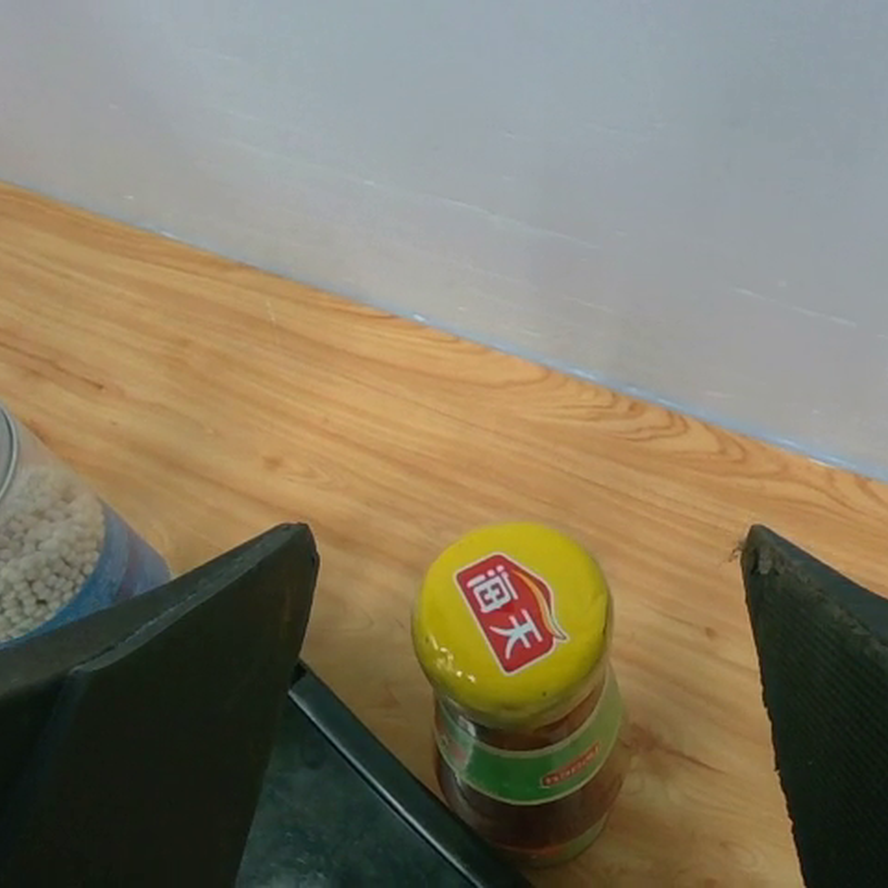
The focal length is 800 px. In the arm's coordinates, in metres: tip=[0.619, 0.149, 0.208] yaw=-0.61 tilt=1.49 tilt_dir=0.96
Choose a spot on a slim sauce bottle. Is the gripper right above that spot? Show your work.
Slim sauce bottle: at (511, 618)
Where the gripper would land: (519, 543)
Error right in the image ≈ -0.001 m
Error up in the image ≈ -0.020 m
Image right, in the arm's axes = (cos(yaw), sin(yaw)) = (cos(-0.61), sin(-0.61)) = (0.820, -0.573)
Image up, in the arm's axes = (-sin(yaw), cos(yaw)) = (0.573, 0.820)
Move = error right · image right + error up · image up = -0.001 · (0.820, -0.573) + (-0.020) · (0.573, 0.820) = (-0.012, -0.016) m
Target = tip + move = (0.619, 0.149) + (-0.012, -0.016) = (0.607, 0.133) m
Length of the move = √((-0.012)² + (-0.016)²) = 0.02000 m
Lined up (within 0.02 m)? 0.02000 ≥ 0.02, so no
